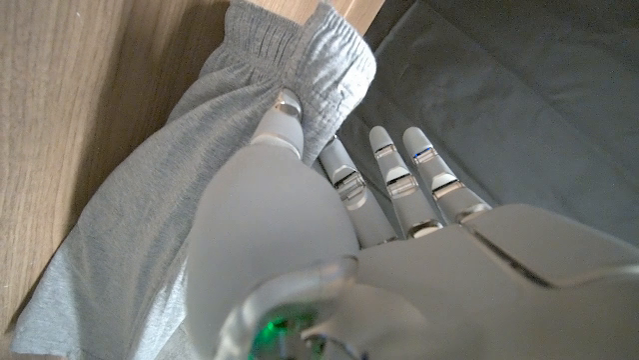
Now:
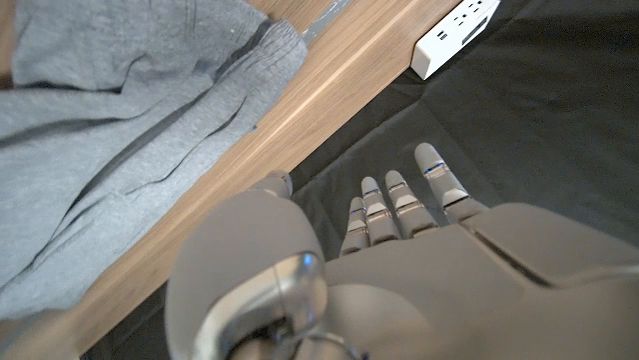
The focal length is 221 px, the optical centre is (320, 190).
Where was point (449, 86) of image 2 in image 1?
out of view
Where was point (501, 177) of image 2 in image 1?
[491, 46]
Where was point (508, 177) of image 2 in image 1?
[496, 44]
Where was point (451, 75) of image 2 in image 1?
out of view
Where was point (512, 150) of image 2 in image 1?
[498, 20]
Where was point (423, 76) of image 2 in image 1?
out of view
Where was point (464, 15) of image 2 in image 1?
out of view
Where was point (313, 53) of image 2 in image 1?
out of view
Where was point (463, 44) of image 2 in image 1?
out of view
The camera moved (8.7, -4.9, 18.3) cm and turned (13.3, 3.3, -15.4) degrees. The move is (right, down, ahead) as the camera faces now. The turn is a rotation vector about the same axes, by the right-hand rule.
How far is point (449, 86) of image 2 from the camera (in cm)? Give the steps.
In image 1: out of view, so can't triangulate
Estimated depth ≈ 46.7 cm
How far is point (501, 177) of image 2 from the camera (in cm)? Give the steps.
In image 1: (491, 46)
Lens distortion: small, but non-square pixels can throw off triangulation
Estimated depth ≈ 41.7 cm
